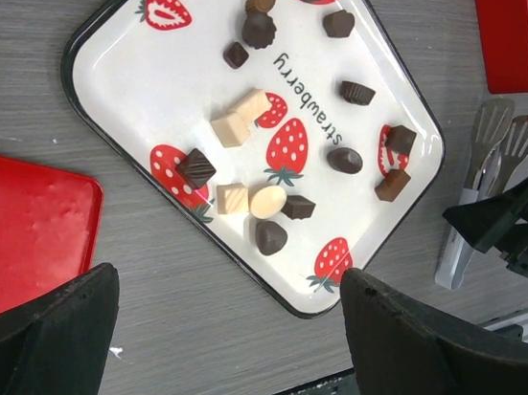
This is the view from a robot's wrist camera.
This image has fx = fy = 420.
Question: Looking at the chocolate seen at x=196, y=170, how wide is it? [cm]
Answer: About 2.7 cm across.

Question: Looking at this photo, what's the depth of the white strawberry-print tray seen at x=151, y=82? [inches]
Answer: Its depth is about 13.1 in.

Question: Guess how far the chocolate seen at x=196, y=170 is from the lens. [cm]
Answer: It's 35.0 cm away.

